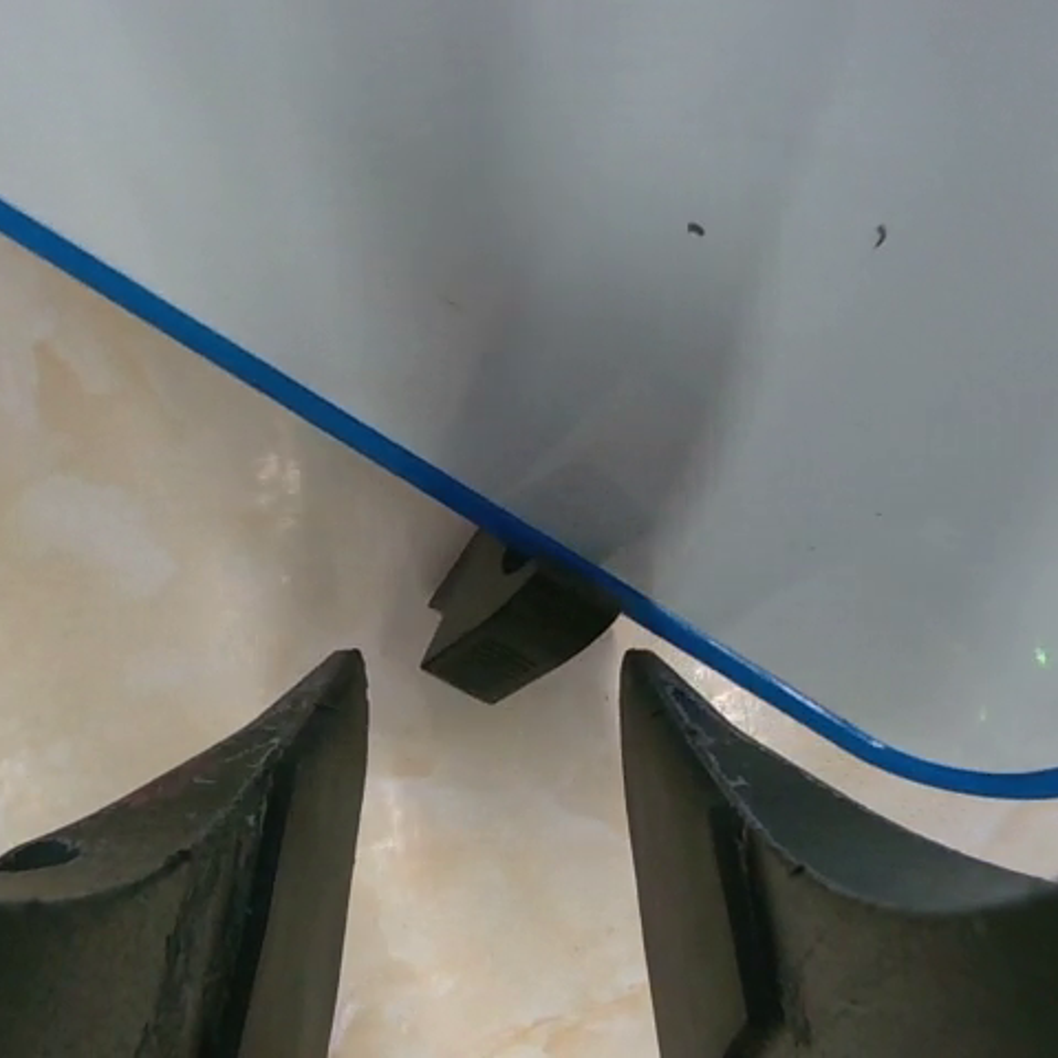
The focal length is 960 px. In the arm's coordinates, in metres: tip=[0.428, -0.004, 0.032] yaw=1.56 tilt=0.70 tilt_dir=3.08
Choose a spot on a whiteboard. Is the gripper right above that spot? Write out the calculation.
Whiteboard: at (953, 289)
Spot straight below the gripper: (494, 659)
Error right in the picture ~ 0.070 m
Error up in the picture ~ 0.058 m
Picture right, in the arm's axes = (cos(yaw), sin(yaw)) = (cos(1.56), sin(1.56)) = (0.011, 1.000)
Picture up, in the arm's axes = (-sin(yaw), cos(yaw)) = (-1.000, 0.011)
Move = error right * picture right + error up * picture up = 0.070 * (0.011, 1.000) + 0.058 * (-1.000, 0.011) = (-0.057, 0.071) m
Goal = tip + move = (0.428, -0.004) + (-0.057, 0.071) = (0.371, 0.067) m
Length of the move = sqrt((-0.057)**2 + 0.071**2) = 0.091 m
Lined up (within 0.02 m)? 0.091 >= 0.02, so no
